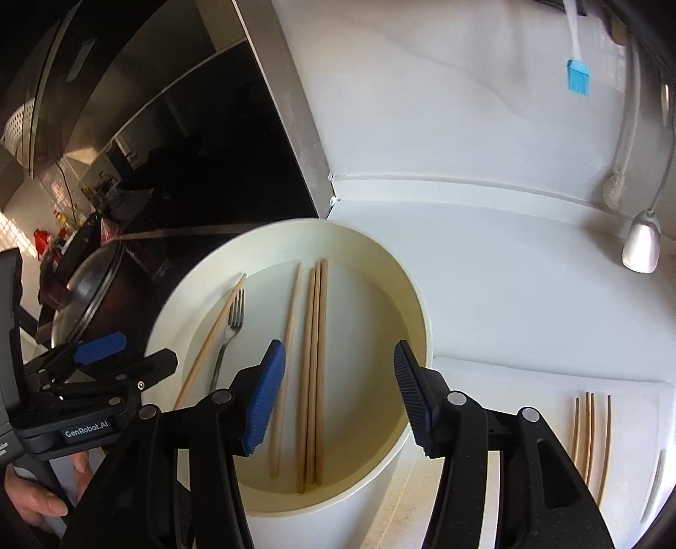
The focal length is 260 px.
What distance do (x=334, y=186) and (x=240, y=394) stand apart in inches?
15.01

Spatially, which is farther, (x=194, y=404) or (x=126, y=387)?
(x=194, y=404)

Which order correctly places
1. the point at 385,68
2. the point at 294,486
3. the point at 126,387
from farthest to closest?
the point at 385,68 → the point at 294,486 → the point at 126,387

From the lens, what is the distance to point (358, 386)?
8.49 inches

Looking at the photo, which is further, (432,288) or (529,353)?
(432,288)

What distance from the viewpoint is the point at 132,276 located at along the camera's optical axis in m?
0.250

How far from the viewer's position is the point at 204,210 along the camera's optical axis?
437mm

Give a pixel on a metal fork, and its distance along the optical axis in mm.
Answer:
[230, 334], 277 mm

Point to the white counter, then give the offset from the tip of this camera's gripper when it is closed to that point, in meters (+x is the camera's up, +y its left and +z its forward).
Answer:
[507,275], offset (0.052, -0.197, 0.133)

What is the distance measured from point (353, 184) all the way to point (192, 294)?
28.5 centimetres

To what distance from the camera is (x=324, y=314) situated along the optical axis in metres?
0.262

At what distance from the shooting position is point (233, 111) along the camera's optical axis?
0.249 metres

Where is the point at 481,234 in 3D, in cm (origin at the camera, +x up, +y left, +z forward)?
(7.2, -18.9, 30.6)

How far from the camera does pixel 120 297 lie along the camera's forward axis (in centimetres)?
22.1

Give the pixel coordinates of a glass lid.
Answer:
(85,275)

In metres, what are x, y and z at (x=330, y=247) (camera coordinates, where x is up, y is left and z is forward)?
(0.045, 0.010, 0.287)

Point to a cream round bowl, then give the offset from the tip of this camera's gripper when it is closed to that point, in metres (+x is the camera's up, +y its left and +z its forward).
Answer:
[423, 313], offset (0.019, -0.058, 0.049)

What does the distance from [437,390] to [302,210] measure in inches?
13.27

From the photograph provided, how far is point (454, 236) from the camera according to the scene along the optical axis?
317mm

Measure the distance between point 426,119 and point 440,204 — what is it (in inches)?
5.22

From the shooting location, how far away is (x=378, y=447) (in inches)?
7.08

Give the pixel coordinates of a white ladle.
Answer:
[642, 245]
